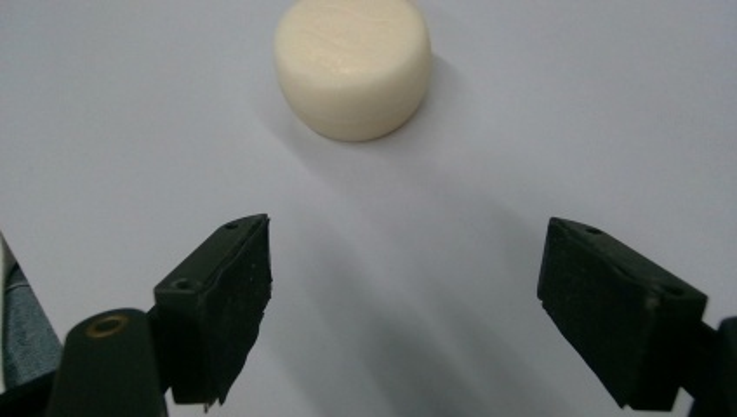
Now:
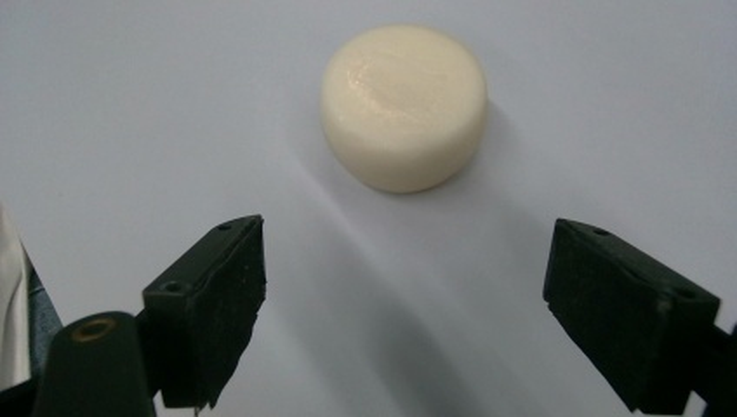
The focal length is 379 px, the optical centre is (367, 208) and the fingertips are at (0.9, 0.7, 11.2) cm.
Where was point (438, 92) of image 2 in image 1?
[381, 36]
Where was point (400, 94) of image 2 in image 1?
[345, 40]
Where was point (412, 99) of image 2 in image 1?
[357, 43]
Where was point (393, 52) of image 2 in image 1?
[339, 7]
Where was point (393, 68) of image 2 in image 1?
[339, 19]
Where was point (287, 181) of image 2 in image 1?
[251, 143]
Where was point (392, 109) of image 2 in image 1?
[338, 53]
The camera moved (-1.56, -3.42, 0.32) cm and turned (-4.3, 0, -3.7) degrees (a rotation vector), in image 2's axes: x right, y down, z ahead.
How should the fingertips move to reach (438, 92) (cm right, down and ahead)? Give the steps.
Match in image 1: (381, 36)
Lens distortion: small
Without the rotation = (381, 36) rotated by (4.3, 0, 3.7) degrees = (394, 2)
Disparity in y = 2 - 92 = -90 px
Pixels from centre = 2 - 208 = -206 px
Depth = (focal length * move down - pixels from centre * move ahead) / disparity = (379 * (-3.42) - (-206) * 0.32) / (-90) = (-1296.18 - (-65.92)) / (-90) = -1230.26 / (-90) = 13.7 cm
Right of the camera = (x - centre x) * depth / focal length = (438 - 367) * 13.7 / 379 = 2.6 cm
Down from the camera = (y - centre y) * depth / focal length = (92 - 208) * 13.7 / 379 = -4.2 cm
Offset = (right, down, depth) - fingertips = (2.6, -4.2, 13.7) - (0.9, 0.7, 11.2) = (1.7, -4.9, 2.5) cm
Would the fingertips close on that exact spot? no
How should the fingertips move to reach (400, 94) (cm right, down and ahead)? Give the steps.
Match in image 1: (345, 40)
Lens distortion: small
Without the rotation = (345, 40) rotated by (4.3, 0, 3.7) degrees = (356, 4)
Disparity in y = 4 - 94 = -90 px
Pixels from centre = 4 - 208 = -204 px
Depth = (focal length * move down - pixels from centre * move ahead) / disparity = (379 * (-3.42) - (-204) * 0.32) / (-90) = (-1296.18 - (-65.28)) / (-90) = -1230.9 / (-90) = 13.7 cm
Right of the camera = (x - centre x) * depth / focal length = (400 - 367) * 13.7 / 379 = 1.2 cm
Down from the camera = (y - centre y) * depth / focal length = (94 - 208) * 13.7 / 379 = -4.1 cm
Offset = (right, down, depth) - fingertips = (1.2, -4.1, 13.7) - (0.9, 0.7, 11.2) = (0.3, -4.8, 2.5) cm
Would the fingertips close on that exact spot? no
